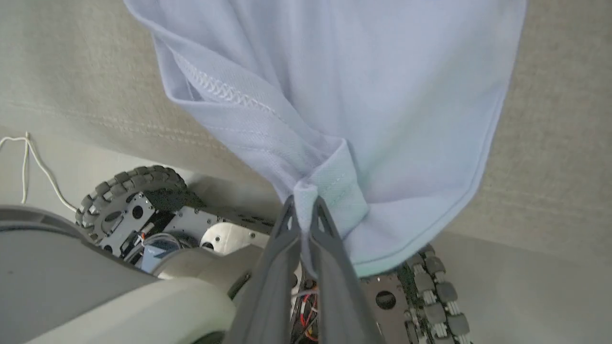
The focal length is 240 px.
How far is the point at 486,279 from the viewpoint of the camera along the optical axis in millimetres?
404

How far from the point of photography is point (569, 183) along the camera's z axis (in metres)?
0.094

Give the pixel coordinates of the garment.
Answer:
(358, 85)

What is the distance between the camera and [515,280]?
40.0 centimetres
